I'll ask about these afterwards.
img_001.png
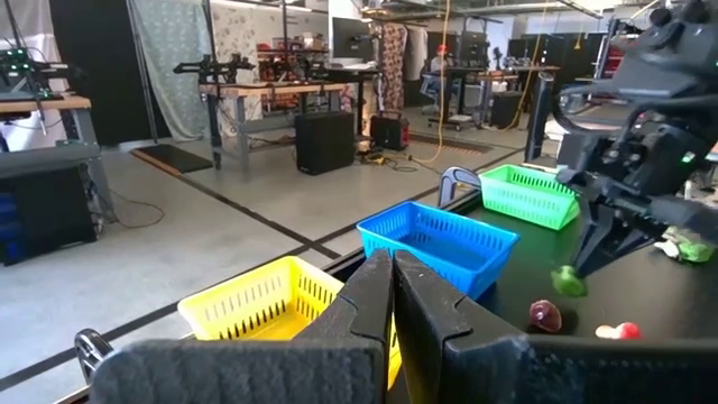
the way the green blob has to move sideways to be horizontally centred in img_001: left.
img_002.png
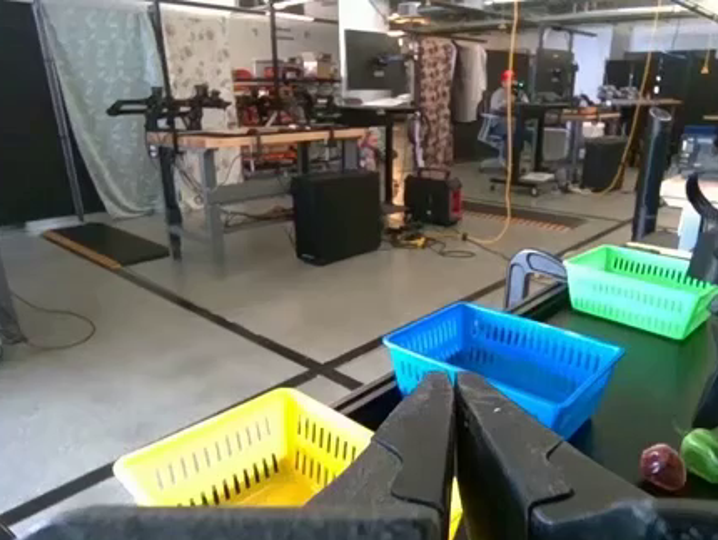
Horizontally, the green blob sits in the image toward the right.
